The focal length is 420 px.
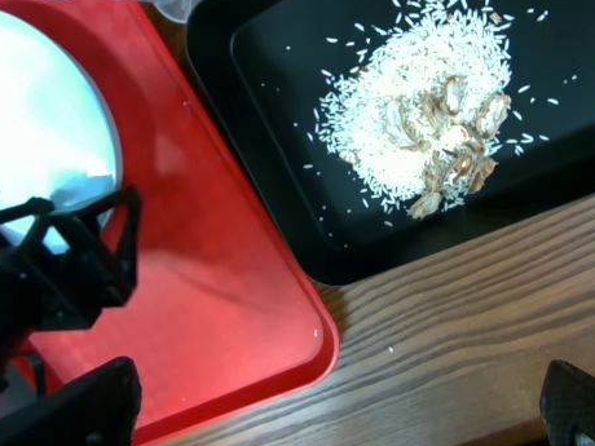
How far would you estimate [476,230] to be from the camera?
0.812 ft

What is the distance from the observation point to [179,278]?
348 mm

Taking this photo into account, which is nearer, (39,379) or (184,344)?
(184,344)

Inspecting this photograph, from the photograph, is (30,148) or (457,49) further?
(30,148)

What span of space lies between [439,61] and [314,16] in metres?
0.08

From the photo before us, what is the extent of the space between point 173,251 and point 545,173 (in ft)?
0.90

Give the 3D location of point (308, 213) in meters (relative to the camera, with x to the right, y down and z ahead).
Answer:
(0.009, -0.006, 0.299)

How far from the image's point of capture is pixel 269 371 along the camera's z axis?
354mm

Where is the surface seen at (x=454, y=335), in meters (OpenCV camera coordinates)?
(0.117, 0.083, 0.300)

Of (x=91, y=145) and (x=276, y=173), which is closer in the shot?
(x=276, y=173)

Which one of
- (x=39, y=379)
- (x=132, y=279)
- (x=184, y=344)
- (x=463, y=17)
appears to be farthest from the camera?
(x=39, y=379)

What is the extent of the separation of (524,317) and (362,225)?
0.434 feet

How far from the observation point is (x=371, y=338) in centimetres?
31.9

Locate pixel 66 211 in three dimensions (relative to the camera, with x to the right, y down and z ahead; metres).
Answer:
(-0.130, -0.007, 0.251)

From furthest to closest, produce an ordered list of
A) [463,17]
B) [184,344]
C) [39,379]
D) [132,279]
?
[39,379] > [184,344] > [132,279] > [463,17]

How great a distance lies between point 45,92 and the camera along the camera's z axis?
32.0 centimetres

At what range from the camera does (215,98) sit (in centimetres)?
25.6

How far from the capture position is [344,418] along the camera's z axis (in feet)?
1.15

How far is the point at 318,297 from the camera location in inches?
12.08

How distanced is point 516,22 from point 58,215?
27.9 cm

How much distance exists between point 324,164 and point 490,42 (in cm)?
12.6

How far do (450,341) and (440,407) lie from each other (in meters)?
0.06

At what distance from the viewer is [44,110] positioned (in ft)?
1.07
